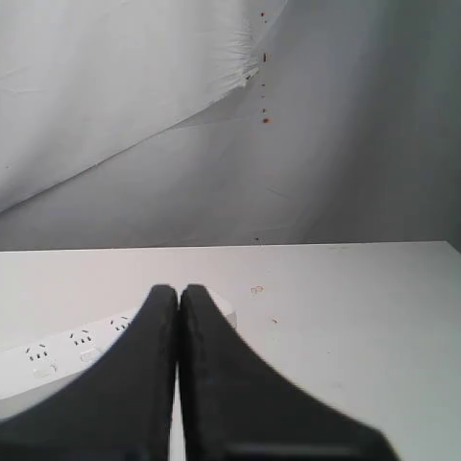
Advance the TCP 6.8 inches along its approach direction: would it remain short of the power strip @ (22, 375)?
a. Yes b. No
Answer: a. Yes
Lining up with the power strip @ (22, 375) — what's the left/right and up/down move for the gripper?
a. 5 inches left; 8 inches down b. 5 inches right; 8 inches up c. 5 inches right; 8 inches down d. 5 inches left; 8 inches up
Answer: a. 5 inches left; 8 inches down
